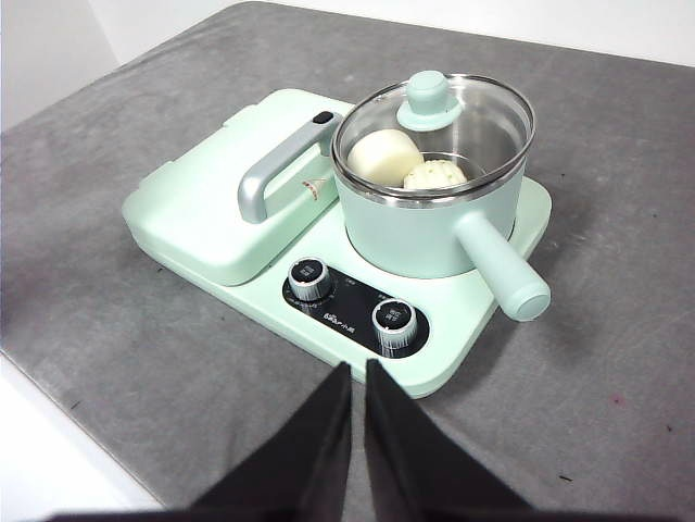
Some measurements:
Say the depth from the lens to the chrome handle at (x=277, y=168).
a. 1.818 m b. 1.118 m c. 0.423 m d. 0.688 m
c.
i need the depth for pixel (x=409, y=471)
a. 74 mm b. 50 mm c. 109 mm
a.
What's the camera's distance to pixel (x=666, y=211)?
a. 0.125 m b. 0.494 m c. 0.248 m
b.
